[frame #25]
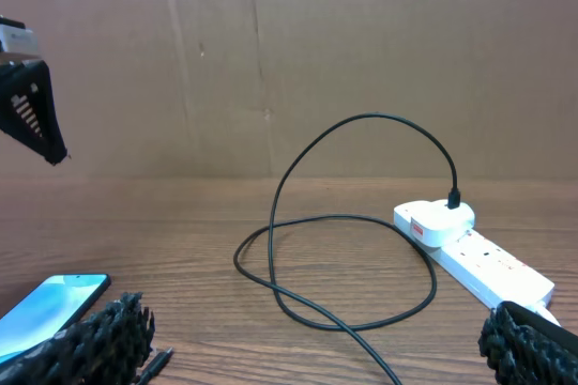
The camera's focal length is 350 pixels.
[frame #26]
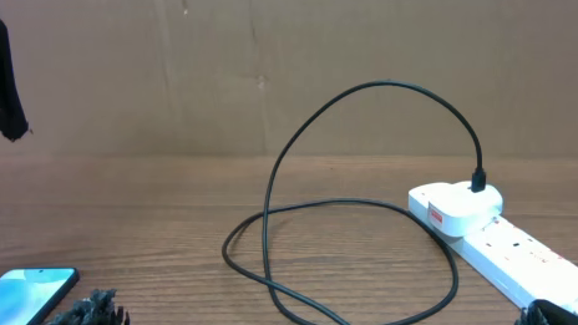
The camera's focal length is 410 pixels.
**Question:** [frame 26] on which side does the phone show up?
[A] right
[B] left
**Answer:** [B]

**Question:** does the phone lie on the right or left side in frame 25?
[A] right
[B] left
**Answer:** [B]

